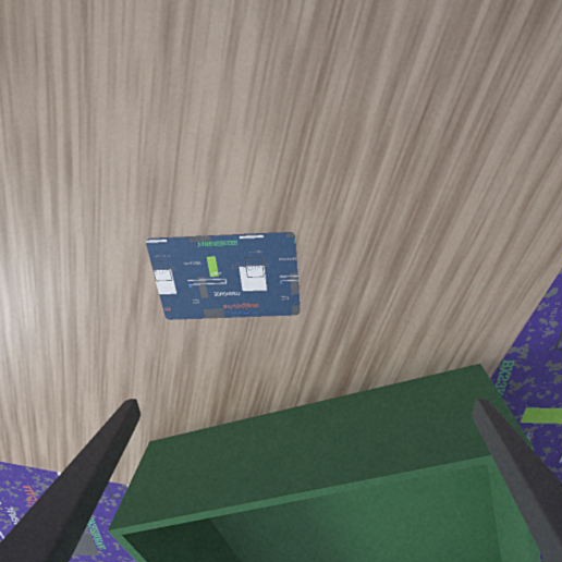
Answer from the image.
Operator: how far ahead along the gripper direction is the card
Answer in cm. Answer in JSON.
Robot: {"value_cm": 11.5}
Operator: How far do I shift left or right to line up with the card, in cm? Answer in JSON. Positive means right.
Robot: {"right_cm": -4.7}
Operator: The bin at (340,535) — how much sideways and how much up or down to line up, in cm? Answer in JSON. Count right and up as positive.
Robot: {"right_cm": 3.2, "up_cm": -26.3}
Operator: From the wrist cam's point of view, where is the surface at (349,120) relative to the gripper's aim, horizontally and vertically, in cm? Answer in JSON. Count right and up as positive.
Robot: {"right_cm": 2.1, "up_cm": 7.6}
Operator: How far past the fingertips, in the pointing direction, is the bin, in cm? Answer in JSON.
Robot: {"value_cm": 10.8}
Operator: Estimate the left/right move needed to align the gripper with the surface at (126,493). Answer in cm. Answer in JSON. Use signs: + is right.
Robot: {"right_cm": -12.0}
